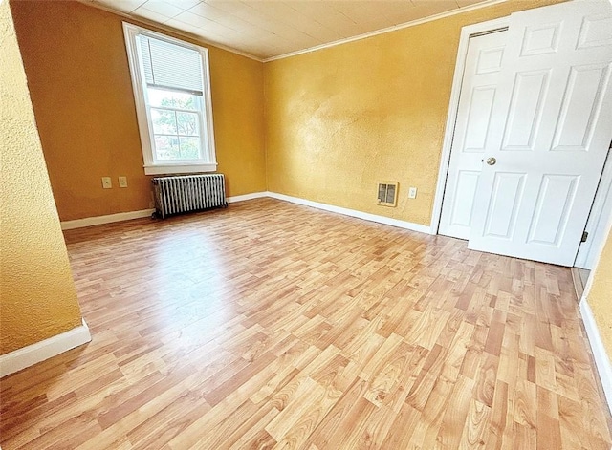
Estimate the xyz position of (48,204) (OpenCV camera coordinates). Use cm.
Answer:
(-113, -9, 114)

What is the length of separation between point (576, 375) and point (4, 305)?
258 centimetres

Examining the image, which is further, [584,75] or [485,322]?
[584,75]

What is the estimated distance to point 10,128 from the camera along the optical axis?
3.28 ft

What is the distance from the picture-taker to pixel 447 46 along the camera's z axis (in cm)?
267

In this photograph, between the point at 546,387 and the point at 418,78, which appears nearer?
the point at 546,387

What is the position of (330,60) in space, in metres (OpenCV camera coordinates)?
(0.34, -2.28, 3.61)

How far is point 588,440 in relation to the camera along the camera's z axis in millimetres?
947

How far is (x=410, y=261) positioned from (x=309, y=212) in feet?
6.36

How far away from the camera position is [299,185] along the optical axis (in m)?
4.50

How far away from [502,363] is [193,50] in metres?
4.52

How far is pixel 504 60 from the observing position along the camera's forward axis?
2.28m

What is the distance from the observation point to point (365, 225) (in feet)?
11.3

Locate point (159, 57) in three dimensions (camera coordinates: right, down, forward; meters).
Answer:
(-1.84, -2.10, 3.26)

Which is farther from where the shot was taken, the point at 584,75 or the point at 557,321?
the point at 584,75

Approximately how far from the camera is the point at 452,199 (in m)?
2.95

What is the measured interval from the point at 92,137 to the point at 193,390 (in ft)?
10.5

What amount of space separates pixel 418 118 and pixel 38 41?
3.95 m

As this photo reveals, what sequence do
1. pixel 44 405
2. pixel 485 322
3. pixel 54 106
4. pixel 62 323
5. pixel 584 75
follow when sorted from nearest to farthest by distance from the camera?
1. pixel 44 405
2. pixel 62 323
3. pixel 485 322
4. pixel 584 75
5. pixel 54 106

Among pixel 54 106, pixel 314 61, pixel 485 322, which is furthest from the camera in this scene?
pixel 314 61

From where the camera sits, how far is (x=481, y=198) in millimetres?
2555

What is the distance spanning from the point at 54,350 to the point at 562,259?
365 cm

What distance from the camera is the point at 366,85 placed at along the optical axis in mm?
3340
